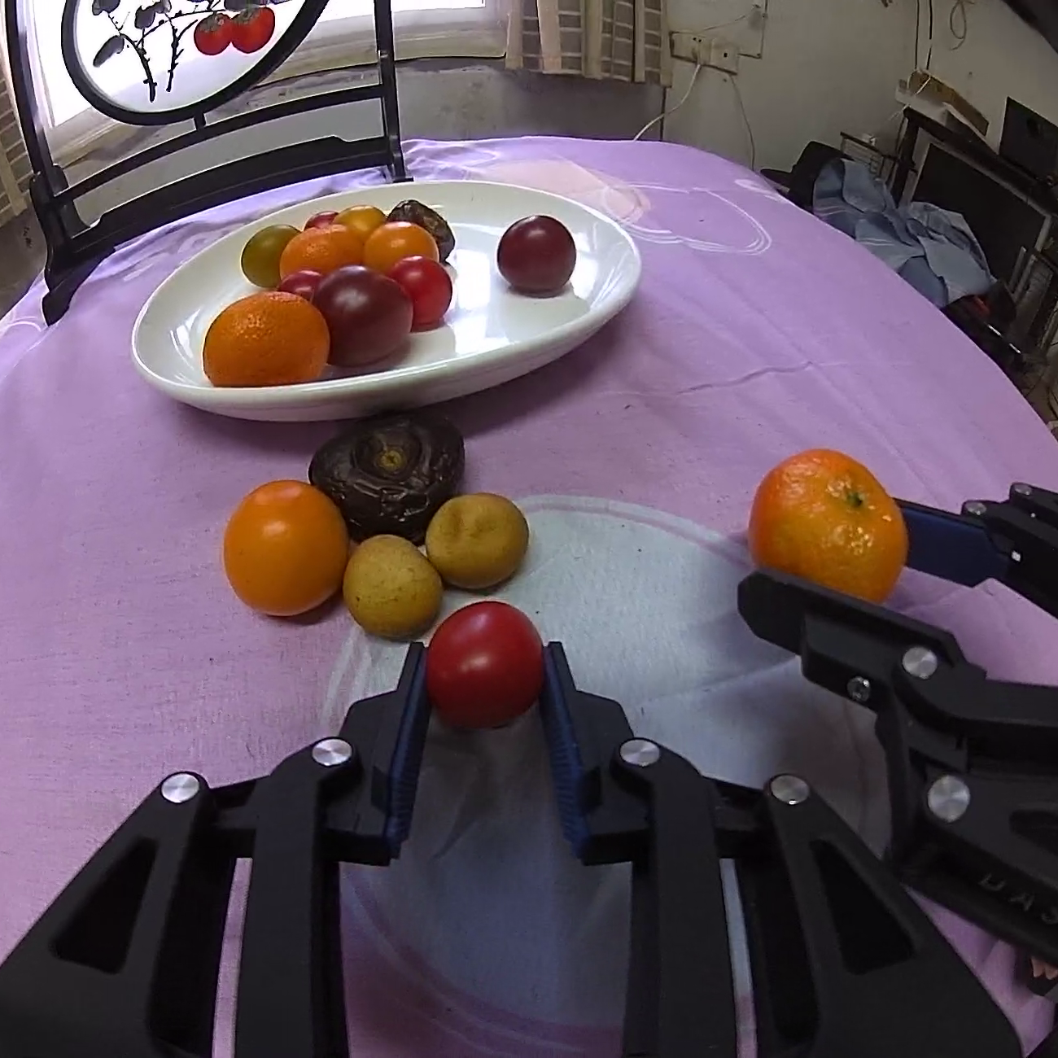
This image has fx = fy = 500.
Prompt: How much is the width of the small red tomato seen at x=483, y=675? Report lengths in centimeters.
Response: ~2.6 centimeters

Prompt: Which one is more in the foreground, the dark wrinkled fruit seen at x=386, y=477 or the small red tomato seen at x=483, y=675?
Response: the small red tomato

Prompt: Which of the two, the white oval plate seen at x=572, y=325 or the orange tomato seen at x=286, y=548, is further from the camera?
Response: the white oval plate

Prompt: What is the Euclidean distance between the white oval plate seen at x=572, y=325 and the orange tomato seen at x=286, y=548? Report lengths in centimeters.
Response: ~11.4 centimeters

